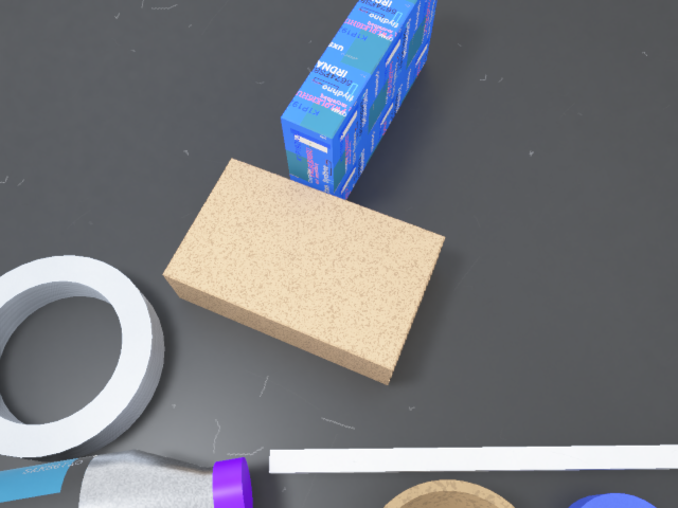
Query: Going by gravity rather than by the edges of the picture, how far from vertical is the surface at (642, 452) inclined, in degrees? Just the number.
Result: 90
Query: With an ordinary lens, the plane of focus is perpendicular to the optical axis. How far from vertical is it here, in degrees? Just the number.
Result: 66
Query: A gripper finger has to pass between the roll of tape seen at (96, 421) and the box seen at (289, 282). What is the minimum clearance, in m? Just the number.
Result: 0.016
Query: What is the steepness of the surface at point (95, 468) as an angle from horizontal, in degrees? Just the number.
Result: 45
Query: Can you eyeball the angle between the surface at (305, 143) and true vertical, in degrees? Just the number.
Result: 0
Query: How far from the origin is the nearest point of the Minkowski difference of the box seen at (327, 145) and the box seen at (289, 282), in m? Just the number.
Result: 0.003
